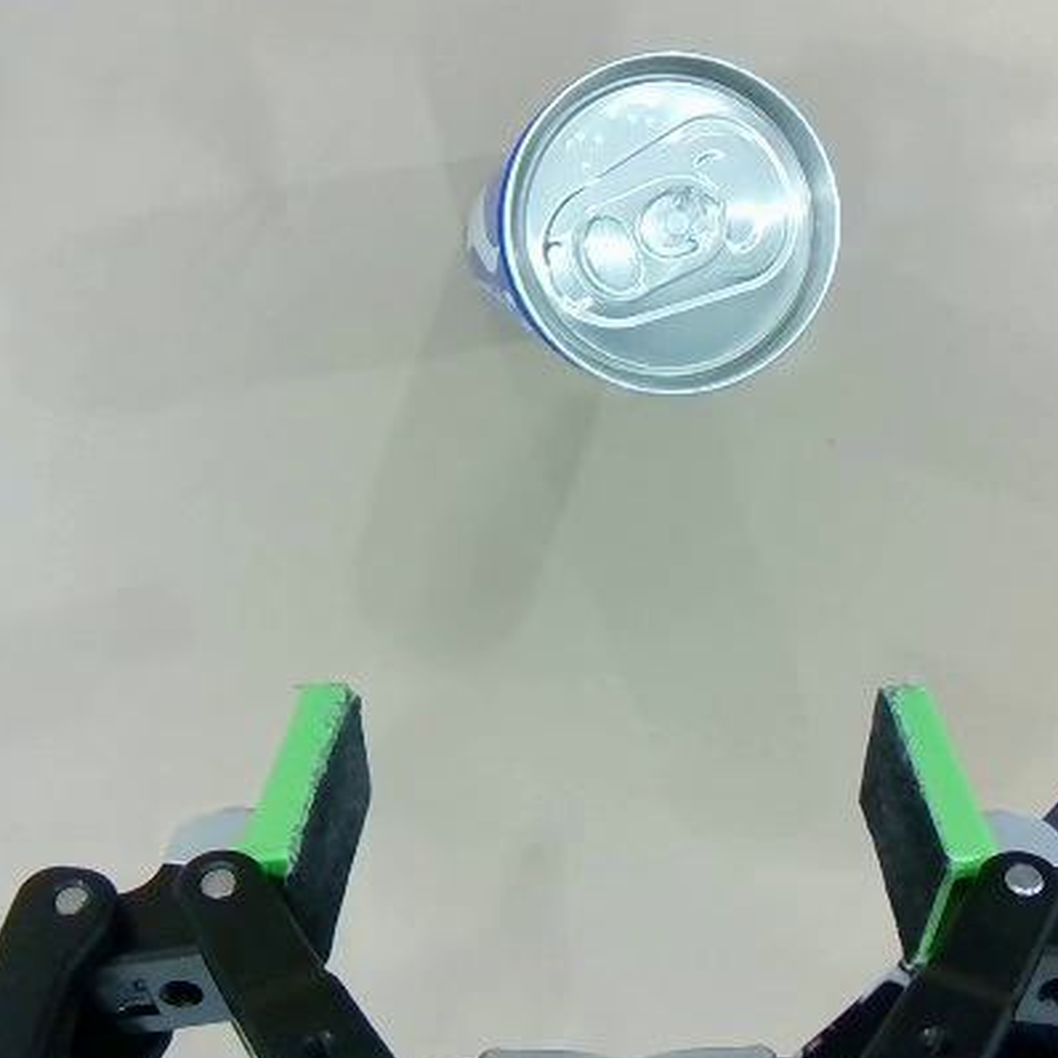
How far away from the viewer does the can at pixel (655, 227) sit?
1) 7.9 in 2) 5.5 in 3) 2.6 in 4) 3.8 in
2
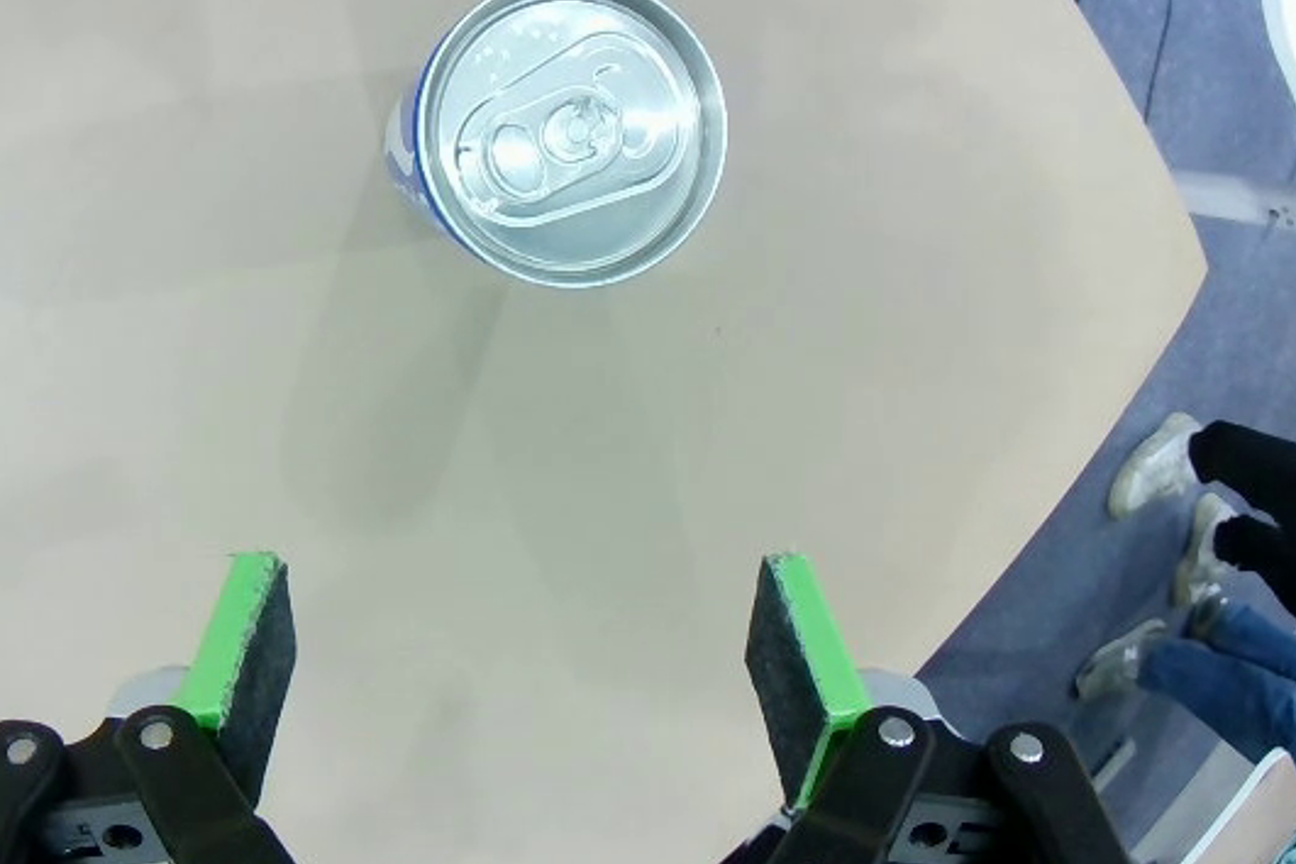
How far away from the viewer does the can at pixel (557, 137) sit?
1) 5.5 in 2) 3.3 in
1
